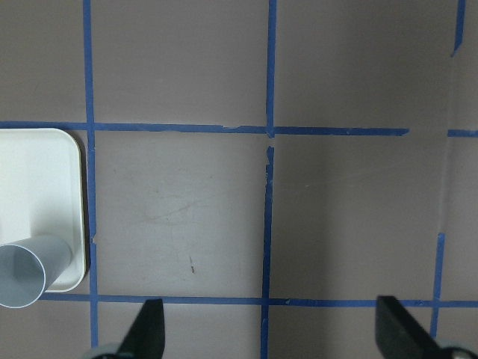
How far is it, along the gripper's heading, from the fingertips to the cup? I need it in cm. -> Around 28.5 centimetres forward.
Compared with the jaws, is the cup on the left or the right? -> Going by the photo, left.
